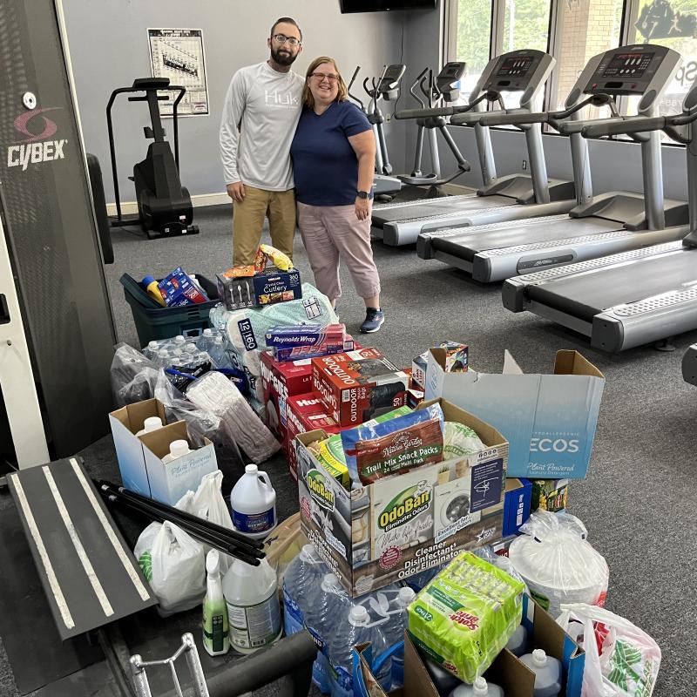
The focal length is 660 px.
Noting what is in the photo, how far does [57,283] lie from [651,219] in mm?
4265

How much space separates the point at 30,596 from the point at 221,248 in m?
4.34

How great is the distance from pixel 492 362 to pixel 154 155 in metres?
4.11

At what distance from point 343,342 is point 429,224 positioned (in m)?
3.14

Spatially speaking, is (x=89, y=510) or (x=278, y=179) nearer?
(x=89, y=510)

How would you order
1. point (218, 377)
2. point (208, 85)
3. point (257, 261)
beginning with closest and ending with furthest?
point (218, 377) → point (257, 261) → point (208, 85)

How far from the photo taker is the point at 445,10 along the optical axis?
25.5ft

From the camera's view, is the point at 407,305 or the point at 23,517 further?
the point at 407,305

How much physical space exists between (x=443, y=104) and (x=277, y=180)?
4772mm

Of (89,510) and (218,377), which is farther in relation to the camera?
(218,377)

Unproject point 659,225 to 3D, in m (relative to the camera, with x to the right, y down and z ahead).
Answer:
(2.37, -0.94, 5.05)

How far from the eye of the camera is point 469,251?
15.9 feet

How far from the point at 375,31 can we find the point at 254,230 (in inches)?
215

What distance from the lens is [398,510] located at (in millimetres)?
1577

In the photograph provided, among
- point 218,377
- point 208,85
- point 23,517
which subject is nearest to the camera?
point 23,517

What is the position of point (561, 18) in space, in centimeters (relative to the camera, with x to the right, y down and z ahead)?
(210, -324, 654)

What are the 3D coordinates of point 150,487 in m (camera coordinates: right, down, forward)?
(-0.69, 0.48, 2.31)

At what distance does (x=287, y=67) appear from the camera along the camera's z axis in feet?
11.8

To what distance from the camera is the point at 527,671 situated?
4.23 feet

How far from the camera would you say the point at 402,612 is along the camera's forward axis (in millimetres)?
1610

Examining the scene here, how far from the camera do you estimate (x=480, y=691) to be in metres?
1.28

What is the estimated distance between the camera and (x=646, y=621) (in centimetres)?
191

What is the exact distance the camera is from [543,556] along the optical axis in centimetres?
179
